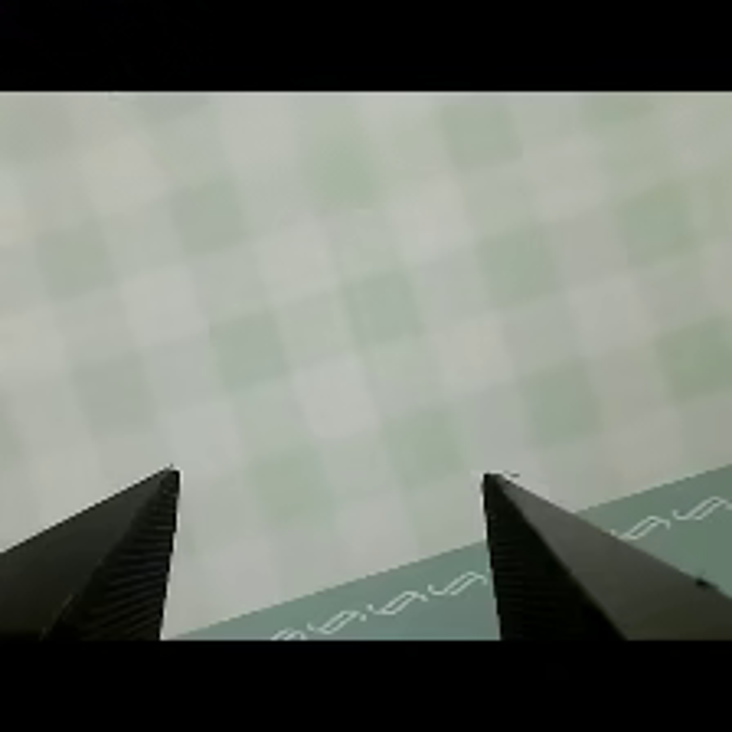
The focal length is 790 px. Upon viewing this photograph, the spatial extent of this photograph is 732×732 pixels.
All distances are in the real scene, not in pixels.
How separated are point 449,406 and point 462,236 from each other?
0.306 ft

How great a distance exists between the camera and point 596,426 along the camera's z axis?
42.8 centimetres

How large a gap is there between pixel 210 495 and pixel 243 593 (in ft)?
0.185

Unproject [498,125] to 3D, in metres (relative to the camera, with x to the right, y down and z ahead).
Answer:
(0.086, -0.138, 0.429)

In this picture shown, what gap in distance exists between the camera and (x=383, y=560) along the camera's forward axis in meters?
0.428

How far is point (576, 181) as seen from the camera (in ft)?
1.407

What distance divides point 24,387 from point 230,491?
12.8 centimetres

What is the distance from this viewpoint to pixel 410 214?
0.430 m

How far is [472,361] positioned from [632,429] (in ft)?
0.311

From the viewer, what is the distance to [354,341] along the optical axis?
43.1 cm

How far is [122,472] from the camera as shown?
432mm

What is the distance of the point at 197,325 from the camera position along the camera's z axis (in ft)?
1.418

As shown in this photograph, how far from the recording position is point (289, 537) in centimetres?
42.9

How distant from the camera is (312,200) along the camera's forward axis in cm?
43.2

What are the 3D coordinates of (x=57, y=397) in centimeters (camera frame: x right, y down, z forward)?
(-15.7, 1.0, 43.3)

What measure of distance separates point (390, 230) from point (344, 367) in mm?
79

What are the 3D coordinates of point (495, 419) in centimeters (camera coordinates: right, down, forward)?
(8.4, 2.3, 42.9)
